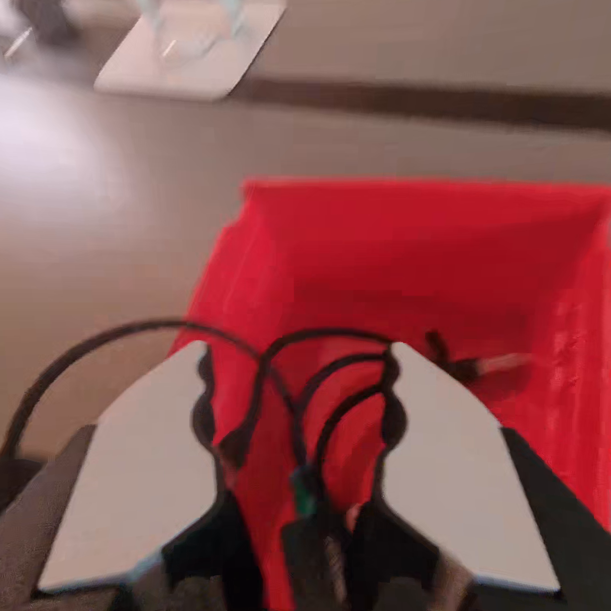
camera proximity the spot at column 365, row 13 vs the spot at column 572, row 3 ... the spot at column 572, row 3
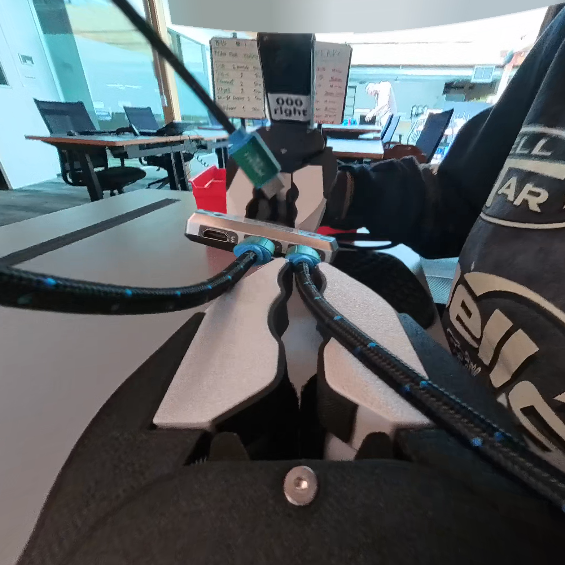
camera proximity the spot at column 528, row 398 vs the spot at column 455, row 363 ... the spot at column 455, row 363
